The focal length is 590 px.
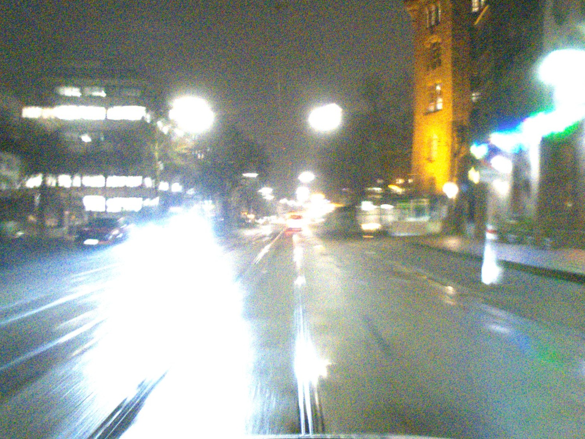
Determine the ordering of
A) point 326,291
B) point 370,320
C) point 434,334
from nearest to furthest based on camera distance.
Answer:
point 434,334, point 370,320, point 326,291

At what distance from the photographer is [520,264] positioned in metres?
17.3

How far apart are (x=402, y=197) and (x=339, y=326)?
3957 cm

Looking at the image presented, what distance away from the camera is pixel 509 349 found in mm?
7109

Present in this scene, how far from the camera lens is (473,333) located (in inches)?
315

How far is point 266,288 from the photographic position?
12.5 metres

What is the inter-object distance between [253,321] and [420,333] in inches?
98.3

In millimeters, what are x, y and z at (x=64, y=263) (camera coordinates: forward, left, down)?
(21423, 8170, 1518)

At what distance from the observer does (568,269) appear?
14183mm

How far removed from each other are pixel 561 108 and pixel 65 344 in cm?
1172

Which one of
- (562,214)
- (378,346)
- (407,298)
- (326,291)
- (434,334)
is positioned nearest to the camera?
(378,346)

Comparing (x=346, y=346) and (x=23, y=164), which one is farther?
(x=23, y=164)

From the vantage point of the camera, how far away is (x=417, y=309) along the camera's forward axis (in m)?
10.1

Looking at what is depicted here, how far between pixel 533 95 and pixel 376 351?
22.5m

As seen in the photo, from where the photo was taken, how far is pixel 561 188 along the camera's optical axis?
2293 cm

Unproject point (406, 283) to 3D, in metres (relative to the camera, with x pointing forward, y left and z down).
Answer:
(14.47, -2.82, 1.51)

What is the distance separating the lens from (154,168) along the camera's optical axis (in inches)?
1603

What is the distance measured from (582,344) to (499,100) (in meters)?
24.8

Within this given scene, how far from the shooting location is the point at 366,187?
65.9 metres

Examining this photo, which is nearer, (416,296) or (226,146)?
(416,296)

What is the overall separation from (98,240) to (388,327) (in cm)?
2108

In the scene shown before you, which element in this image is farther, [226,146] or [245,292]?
[226,146]

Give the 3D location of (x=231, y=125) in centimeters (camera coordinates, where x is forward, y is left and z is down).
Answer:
(6797, 696, -1027)
